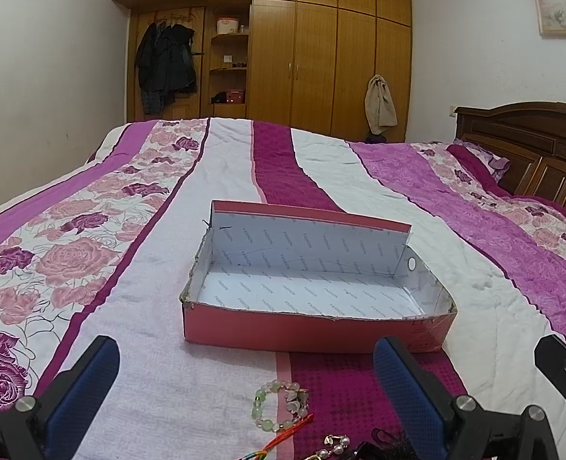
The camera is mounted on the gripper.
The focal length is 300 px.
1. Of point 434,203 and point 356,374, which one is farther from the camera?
point 434,203
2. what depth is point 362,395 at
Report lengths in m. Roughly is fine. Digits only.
0.21
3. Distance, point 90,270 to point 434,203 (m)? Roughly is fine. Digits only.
0.91
